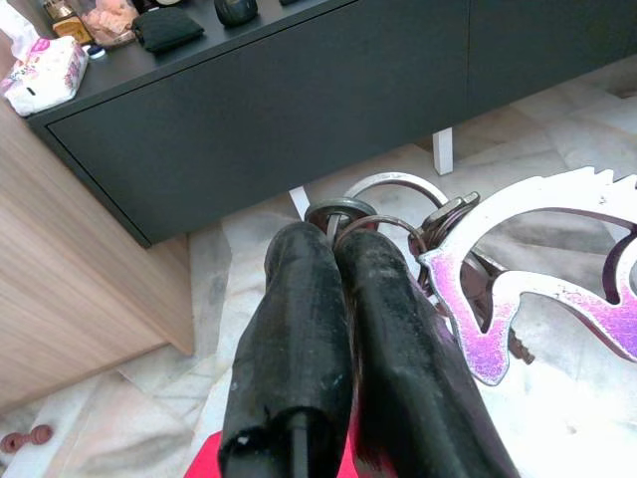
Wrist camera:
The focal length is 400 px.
Question: Estimate the distance from the camera to the shiny purple horse-shaped tag at 557,249.
Answer: 86.9 centimeters

Question: Estimate the distance from the camera to pixel 179,94.
Answer: 69.8 centimeters

Question: Estimate the distance from the camera to pixel 345,26.
Answer: 69.1 centimeters

Question: Estimate the distance from the camera to pixel 44,448.
Answer: 88.6 centimeters

Question: Estimate the distance from the camera to pixel 122,400.
Answer: 91.2 centimeters

Question: Estimate the distance from the camera to pixel 162,433.
Answer: 83.7 centimeters

